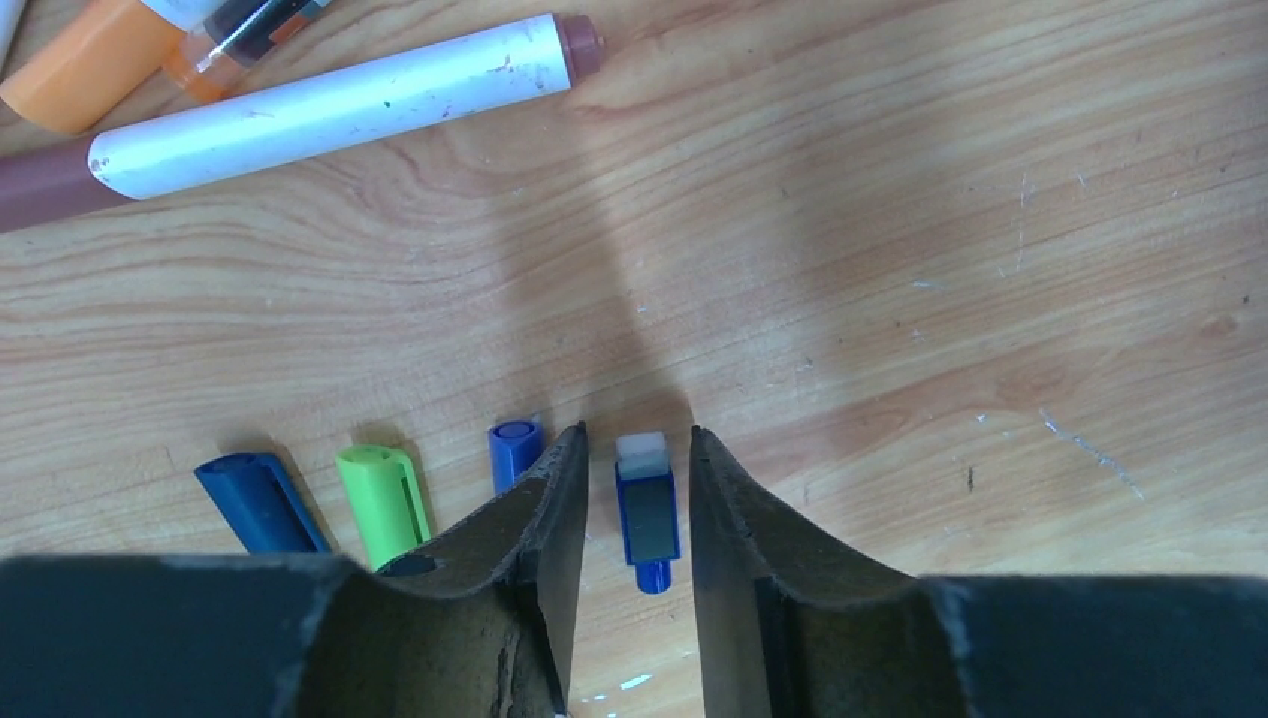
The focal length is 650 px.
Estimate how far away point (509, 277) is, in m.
0.138
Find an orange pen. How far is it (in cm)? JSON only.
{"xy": [82, 83], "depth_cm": 11.2}
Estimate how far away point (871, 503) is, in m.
0.167
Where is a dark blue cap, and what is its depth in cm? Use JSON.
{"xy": [259, 501], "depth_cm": 13.9}
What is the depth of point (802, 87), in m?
0.132
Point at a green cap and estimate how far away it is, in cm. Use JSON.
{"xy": [382, 504], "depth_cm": 14.2}
